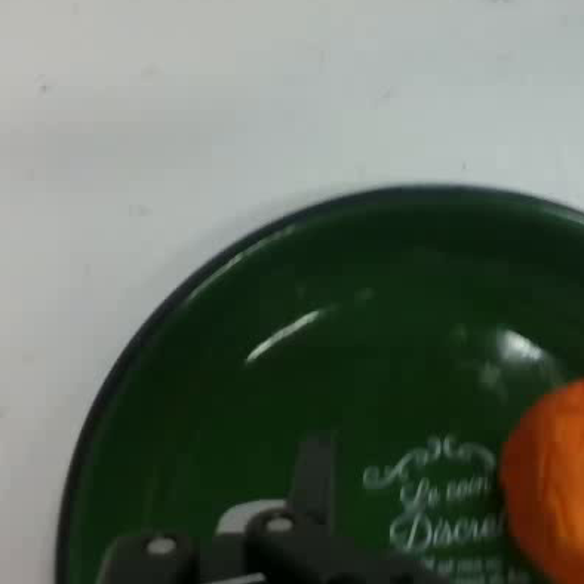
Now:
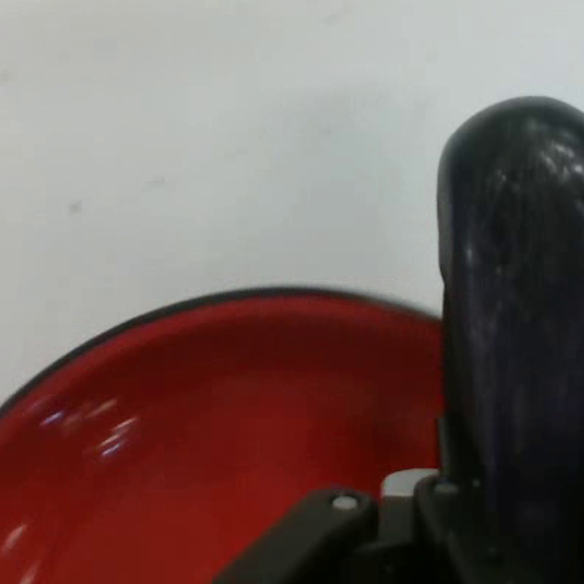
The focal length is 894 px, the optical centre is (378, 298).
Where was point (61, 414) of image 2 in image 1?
out of view
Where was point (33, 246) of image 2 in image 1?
out of view
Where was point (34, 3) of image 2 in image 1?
out of view
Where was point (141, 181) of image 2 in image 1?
out of view
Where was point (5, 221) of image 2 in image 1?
out of view
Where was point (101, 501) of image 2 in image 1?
out of view
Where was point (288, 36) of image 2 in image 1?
out of view
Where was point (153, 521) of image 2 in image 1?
out of view
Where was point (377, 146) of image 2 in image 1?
out of view
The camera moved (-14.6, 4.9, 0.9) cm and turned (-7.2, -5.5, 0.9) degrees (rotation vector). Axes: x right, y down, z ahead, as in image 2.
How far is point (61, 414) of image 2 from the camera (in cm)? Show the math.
In image 1: out of view, so can't triangulate
Estimated depth ≈ 27.6 cm
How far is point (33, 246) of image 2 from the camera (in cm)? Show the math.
In image 1: out of view, so can't triangulate
Estimated depth ≈ 31.9 cm
